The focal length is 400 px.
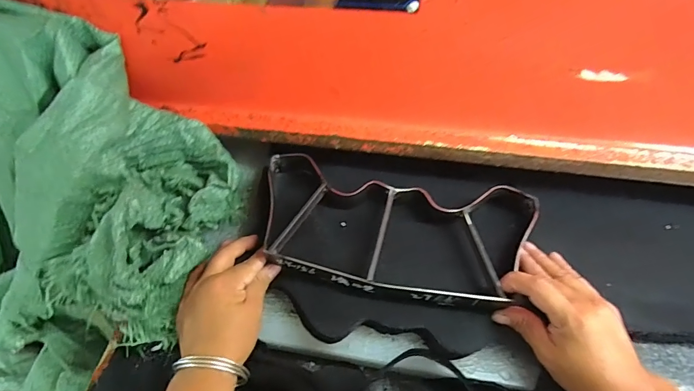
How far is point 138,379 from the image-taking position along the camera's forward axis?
1.332 feet

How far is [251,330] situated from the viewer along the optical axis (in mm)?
384

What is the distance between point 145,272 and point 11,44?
25.5cm

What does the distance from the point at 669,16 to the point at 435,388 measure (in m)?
0.394

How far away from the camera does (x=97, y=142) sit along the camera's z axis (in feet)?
1.251

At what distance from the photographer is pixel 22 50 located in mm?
367

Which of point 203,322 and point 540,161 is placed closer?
point 203,322

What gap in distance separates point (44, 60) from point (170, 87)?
0.119 meters

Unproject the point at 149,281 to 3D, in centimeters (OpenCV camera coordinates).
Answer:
(-19.5, 8.4, 38.9)

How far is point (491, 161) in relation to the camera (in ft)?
1.446

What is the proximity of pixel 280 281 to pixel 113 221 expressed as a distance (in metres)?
0.173

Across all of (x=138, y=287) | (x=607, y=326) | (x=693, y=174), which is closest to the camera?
(x=607, y=326)

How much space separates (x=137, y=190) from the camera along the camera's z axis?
38.4 centimetres

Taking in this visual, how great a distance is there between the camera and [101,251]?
14.28 inches

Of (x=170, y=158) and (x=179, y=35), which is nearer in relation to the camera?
(x=179, y=35)

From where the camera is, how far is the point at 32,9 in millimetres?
372

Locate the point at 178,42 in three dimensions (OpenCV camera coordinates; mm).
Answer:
(-174, -158, 396)

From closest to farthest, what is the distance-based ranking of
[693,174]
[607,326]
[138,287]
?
[607,326] → [138,287] → [693,174]

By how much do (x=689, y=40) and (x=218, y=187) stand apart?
465 mm

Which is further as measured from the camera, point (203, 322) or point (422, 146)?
point (422, 146)

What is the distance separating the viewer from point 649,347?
40.4 centimetres

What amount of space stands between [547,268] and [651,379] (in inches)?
4.43

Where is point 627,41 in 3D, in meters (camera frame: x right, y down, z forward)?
(0.256, -0.141, 0.364)
